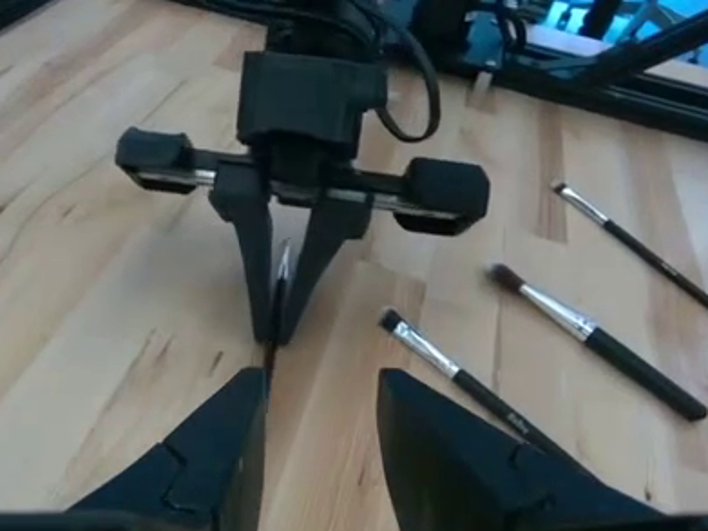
[INFO] the handle at pixel (603, 345) left or right of hand: right
[INFO] gripper tip distance to the silver ferrule at pixel (576, 323) (cm): 28.1
[INFO] the handle at pixel (603, 345) distance from viewpoint (cm): 32.6
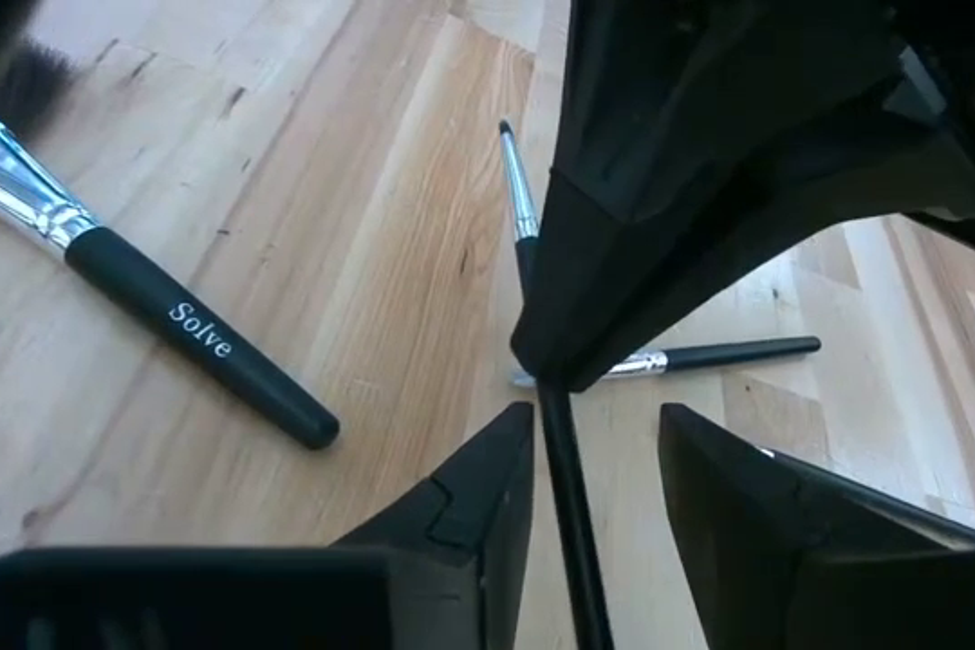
[INFO] the thin makeup brush at pixel (701, 360) left or right of hand: right
[INFO] gripper tip distance to the silver ferrule at pixel (11, 183) (cm): 14.6
[INFO] the thin makeup brush at pixel (701, 360) distance from viewpoint (cm): 20.2
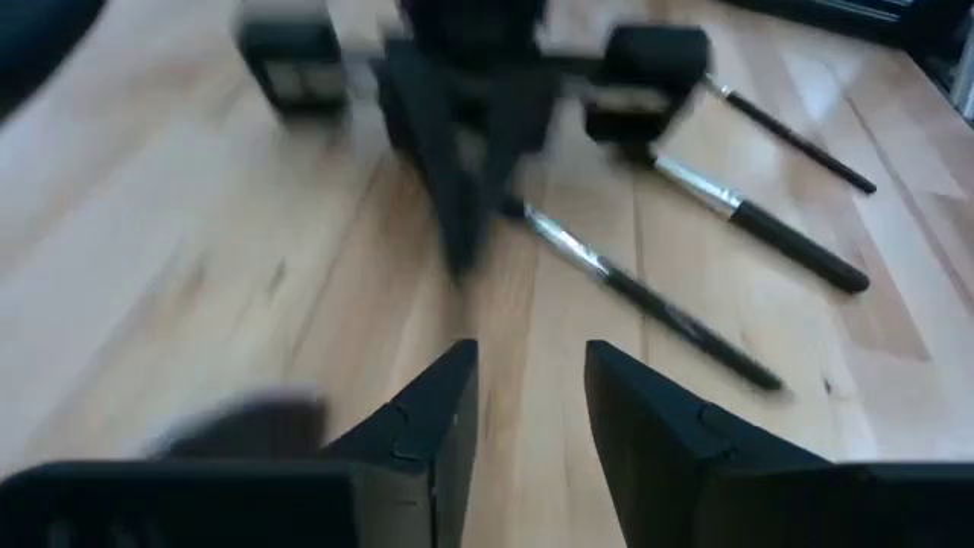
[INFO] the silver ferrule at pixel (719, 197) left or right of hand: right
[INFO] gripper tip distance to the handle at pixel (749, 218) (cm): 18.1
[INFO] the silver ferrule at pixel (719, 197) distance from viewpoint (cm): 24.6
